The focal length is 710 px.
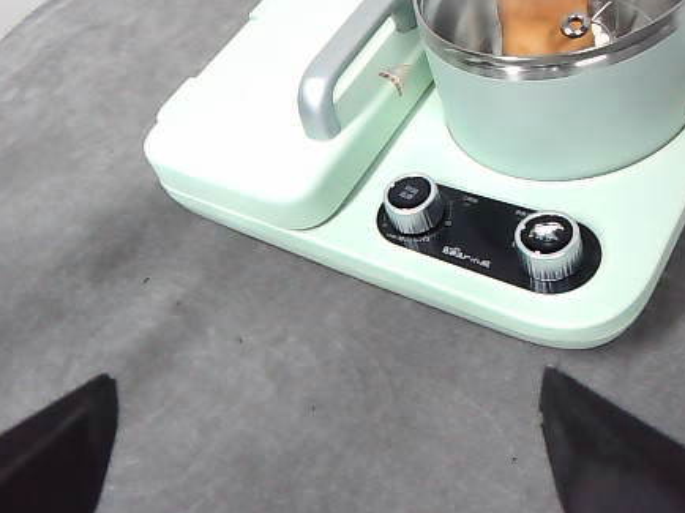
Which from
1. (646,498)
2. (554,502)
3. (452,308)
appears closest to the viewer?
(646,498)

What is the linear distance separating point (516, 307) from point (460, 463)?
92 mm

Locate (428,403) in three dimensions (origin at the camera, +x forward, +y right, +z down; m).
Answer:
(0.420, 0.050, 0.085)

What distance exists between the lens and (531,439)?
1.282 ft

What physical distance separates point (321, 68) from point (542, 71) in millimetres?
141

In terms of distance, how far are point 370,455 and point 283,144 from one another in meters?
0.200

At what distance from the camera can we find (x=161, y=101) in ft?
2.265

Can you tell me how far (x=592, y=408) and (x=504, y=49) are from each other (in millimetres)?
334

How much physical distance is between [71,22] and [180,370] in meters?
0.555

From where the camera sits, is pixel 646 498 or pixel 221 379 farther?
pixel 221 379

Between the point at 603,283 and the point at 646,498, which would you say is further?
the point at 603,283

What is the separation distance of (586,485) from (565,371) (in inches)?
12.46

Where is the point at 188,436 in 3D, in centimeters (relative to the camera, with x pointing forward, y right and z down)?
(45.6, -9.8, 11.4)

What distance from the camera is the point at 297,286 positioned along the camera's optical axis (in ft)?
1.643

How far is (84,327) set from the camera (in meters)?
0.541

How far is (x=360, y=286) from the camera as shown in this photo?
19.07 inches

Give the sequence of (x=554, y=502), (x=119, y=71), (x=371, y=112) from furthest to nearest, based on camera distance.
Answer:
(x=119, y=71)
(x=371, y=112)
(x=554, y=502)

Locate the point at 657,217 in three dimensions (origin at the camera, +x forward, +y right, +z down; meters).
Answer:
(0.385, 0.168, -0.021)

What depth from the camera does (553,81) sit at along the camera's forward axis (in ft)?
1.177

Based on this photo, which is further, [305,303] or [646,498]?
[305,303]

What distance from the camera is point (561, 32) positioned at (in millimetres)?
377

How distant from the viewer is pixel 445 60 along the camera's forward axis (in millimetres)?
392

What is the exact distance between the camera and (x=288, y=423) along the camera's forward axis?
0.439 meters
